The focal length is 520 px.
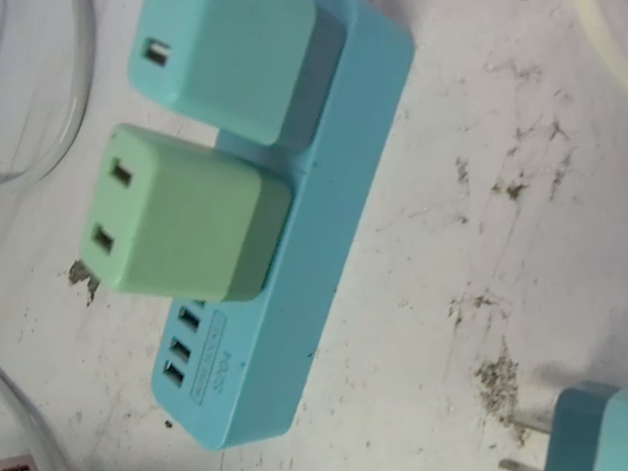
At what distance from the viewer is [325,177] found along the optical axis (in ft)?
0.614

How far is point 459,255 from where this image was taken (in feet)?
0.567

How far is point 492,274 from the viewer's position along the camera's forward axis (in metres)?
0.163

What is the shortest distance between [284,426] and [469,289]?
0.317ft

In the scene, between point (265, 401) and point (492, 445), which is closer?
point (492, 445)

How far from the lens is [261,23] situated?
0.510 ft

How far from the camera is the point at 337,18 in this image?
0.178 metres

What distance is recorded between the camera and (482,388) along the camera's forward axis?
0.161 meters

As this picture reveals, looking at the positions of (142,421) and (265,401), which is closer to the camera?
(265,401)

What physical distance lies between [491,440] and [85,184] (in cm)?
27.2

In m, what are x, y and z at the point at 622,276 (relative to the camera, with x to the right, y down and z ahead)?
(0.088, 0.010, 0.134)

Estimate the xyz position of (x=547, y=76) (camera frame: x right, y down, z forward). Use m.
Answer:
(0.073, -0.048, 0.158)

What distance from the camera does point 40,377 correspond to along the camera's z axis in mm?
367

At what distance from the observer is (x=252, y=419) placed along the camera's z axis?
20.4 cm

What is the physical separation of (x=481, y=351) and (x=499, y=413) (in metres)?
0.020

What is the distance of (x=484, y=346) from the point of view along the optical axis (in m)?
0.162

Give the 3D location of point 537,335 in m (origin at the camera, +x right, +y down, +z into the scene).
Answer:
(0.069, 0.029, 0.150)

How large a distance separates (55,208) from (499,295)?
0.291 metres

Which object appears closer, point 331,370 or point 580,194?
point 580,194

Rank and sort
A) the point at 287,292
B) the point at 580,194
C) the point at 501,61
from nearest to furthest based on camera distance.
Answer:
1. the point at 580,194
2. the point at 501,61
3. the point at 287,292

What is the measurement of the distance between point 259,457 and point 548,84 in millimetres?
180

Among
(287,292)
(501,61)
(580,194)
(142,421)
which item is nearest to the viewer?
(580,194)

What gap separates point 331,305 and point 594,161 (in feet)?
0.363
